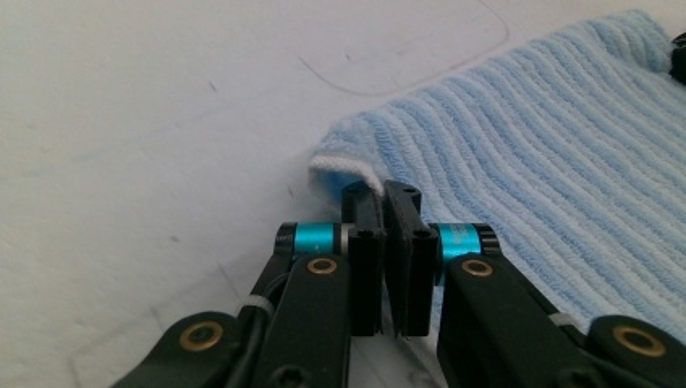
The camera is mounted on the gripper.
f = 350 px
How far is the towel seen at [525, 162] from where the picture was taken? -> 15.3 centimeters
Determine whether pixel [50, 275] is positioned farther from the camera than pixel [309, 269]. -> yes
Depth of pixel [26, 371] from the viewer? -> 8.1 centimeters
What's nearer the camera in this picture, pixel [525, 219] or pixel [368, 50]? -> pixel [525, 219]
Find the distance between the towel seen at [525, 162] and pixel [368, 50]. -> 9.1 centimeters
